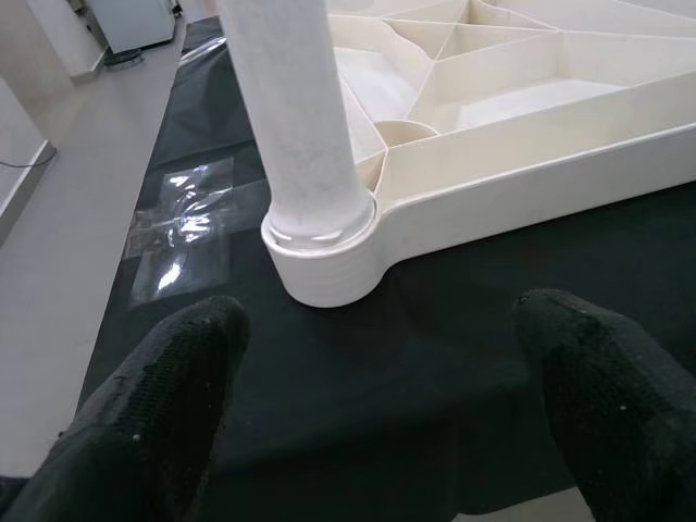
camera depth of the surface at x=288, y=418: 7.5 inches
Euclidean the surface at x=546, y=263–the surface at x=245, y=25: 7.0 inches
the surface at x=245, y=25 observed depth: 6.1 inches
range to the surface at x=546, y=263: 9.0 inches
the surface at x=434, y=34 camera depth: 17.2 inches
